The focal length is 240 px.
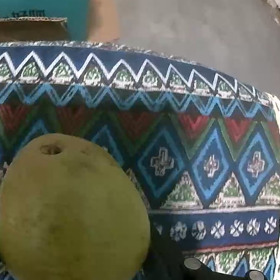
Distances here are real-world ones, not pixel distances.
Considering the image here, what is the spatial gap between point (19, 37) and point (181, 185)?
25.1cm

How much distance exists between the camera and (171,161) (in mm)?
142

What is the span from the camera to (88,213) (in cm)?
7.6

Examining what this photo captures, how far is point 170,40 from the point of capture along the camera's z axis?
0.720m

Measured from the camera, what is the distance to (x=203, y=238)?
138 mm

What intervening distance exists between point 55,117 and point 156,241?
8.6 centimetres

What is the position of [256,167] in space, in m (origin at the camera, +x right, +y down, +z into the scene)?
(0.084, 0.017, 0.151)

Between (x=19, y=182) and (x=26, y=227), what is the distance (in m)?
0.018

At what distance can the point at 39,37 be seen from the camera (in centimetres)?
25.6

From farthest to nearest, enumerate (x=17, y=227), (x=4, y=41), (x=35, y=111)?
1. (x=4, y=41)
2. (x=35, y=111)
3. (x=17, y=227)

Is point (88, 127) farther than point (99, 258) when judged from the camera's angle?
Yes

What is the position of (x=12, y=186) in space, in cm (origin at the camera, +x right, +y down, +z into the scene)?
(-4.8, 1.8, 7.9)

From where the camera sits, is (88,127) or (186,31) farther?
(186,31)

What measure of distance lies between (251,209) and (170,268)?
0.094 meters

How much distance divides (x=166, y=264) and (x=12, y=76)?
5.00 inches

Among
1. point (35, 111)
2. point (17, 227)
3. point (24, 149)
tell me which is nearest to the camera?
point (17, 227)

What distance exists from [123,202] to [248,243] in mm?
107

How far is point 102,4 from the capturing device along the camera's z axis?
69.9cm

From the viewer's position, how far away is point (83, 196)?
0.255 ft

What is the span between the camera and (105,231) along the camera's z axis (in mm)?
77

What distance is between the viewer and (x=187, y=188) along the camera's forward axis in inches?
5.62

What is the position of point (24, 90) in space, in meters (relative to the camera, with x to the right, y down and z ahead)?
(-0.065, -0.030, 0.124)

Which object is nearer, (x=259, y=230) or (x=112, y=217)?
(x=112, y=217)
